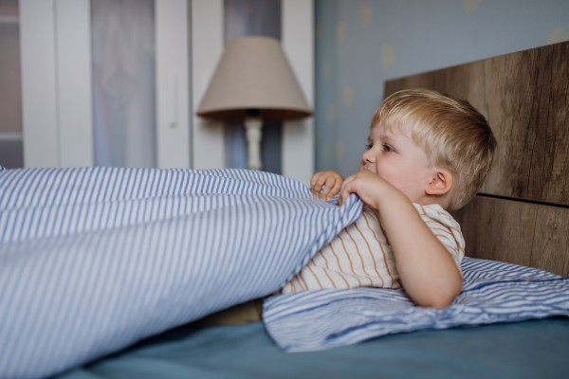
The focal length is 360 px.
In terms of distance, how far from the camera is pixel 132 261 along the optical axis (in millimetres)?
375

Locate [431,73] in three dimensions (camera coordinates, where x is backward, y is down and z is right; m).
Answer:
(-1.08, -0.35, 0.44)

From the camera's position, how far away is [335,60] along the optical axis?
1.85 meters

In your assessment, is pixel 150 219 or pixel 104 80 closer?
pixel 150 219

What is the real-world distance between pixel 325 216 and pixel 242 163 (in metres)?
1.50

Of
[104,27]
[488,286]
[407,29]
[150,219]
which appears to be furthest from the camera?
[104,27]

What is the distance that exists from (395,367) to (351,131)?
1437 millimetres

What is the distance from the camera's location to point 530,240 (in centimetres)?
78

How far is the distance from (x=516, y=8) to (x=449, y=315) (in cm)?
83

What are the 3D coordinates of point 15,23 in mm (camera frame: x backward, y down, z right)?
(-1703, -782, -1263)

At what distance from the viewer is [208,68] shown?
1840 millimetres

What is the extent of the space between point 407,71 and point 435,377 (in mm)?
1191

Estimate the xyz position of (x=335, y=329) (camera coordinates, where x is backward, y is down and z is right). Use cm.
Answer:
(-43, 16, 6)

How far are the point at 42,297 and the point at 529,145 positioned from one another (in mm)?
894

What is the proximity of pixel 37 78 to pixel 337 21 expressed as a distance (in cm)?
147

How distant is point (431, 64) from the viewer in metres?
1.20

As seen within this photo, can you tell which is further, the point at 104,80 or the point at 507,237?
the point at 104,80

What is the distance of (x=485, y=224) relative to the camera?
0.90 metres

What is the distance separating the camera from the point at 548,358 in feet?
1.30

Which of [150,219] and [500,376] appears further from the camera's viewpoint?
[150,219]

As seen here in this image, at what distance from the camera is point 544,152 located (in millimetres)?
743

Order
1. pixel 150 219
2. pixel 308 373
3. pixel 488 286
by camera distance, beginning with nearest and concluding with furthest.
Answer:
pixel 308 373 < pixel 150 219 < pixel 488 286

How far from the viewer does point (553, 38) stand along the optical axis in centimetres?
81
